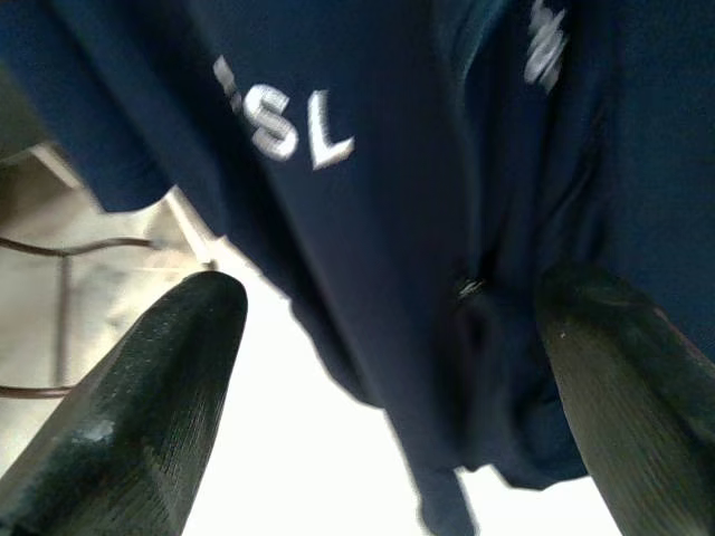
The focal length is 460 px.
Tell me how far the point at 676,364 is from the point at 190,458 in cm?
7.2

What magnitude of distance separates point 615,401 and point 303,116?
0.11 metres

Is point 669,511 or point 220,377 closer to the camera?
point 669,511

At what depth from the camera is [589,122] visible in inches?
4.01

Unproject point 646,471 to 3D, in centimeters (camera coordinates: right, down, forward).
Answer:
(4.0, 2.9, 6.3)

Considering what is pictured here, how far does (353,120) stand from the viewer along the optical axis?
131mm

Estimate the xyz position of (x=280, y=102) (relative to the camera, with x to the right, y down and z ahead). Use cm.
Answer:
(-2.4, -4.9, 13.3)

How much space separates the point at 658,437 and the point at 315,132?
0.11 metres

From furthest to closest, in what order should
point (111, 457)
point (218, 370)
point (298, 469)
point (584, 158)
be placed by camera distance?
point (298, 469), point (584, 158), point (218, 370), point (111, 457)

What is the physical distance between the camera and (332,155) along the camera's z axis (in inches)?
5.43

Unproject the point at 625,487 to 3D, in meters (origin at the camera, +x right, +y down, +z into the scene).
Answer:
(0.040, 0.034, 0.068)

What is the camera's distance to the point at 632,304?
75mm

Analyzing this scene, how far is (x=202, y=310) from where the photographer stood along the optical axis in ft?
0.26

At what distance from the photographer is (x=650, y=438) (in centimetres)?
6.2

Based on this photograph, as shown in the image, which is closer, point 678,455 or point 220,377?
point 678,455

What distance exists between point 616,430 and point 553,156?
2.58 inches

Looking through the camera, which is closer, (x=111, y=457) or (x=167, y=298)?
(x=111, y=457)

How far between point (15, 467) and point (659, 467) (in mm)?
81

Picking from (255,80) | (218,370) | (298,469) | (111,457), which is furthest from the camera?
(298,469)

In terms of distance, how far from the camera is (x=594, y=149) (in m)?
0.10

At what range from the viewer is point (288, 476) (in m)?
0.81

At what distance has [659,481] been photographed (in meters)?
0.06
